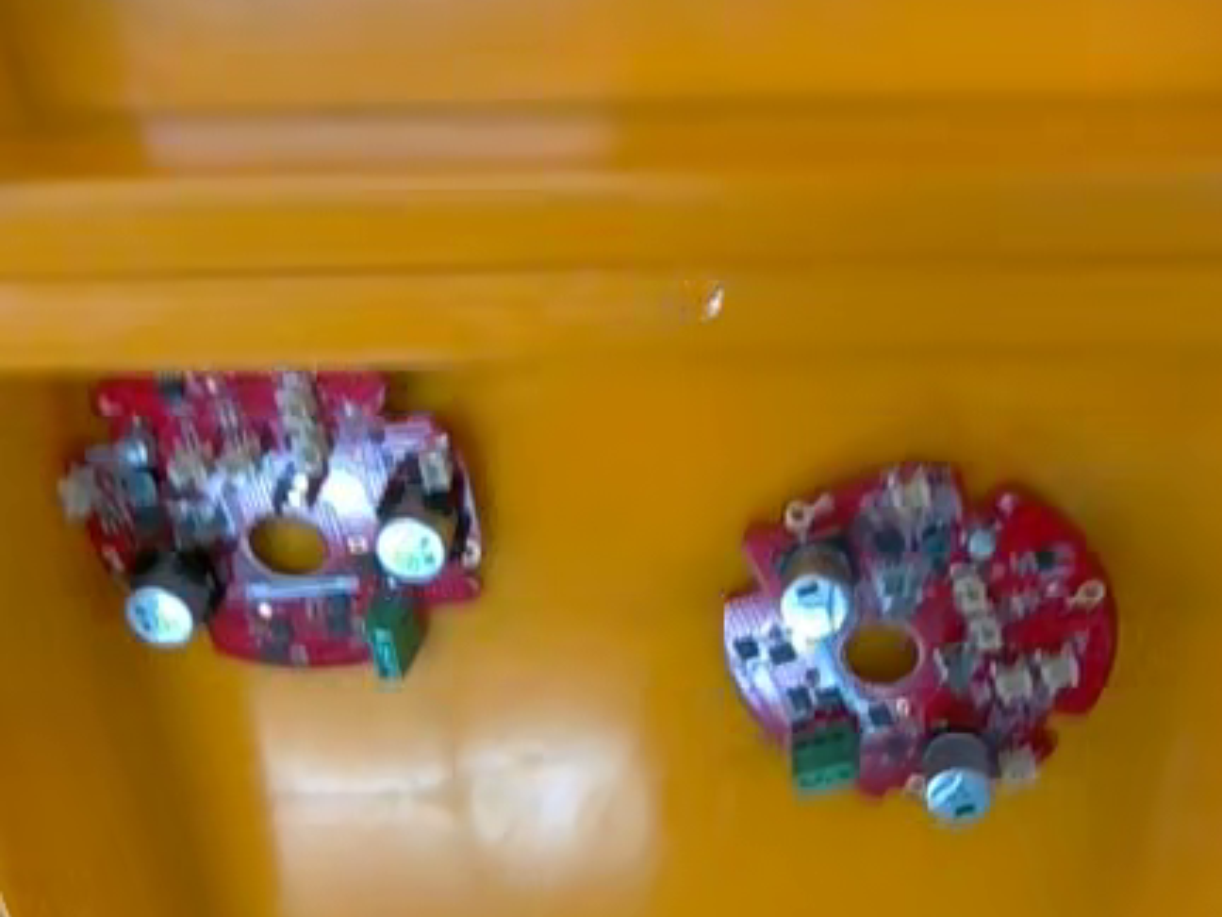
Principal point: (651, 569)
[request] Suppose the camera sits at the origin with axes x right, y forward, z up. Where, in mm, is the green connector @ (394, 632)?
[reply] -59, 257, -14
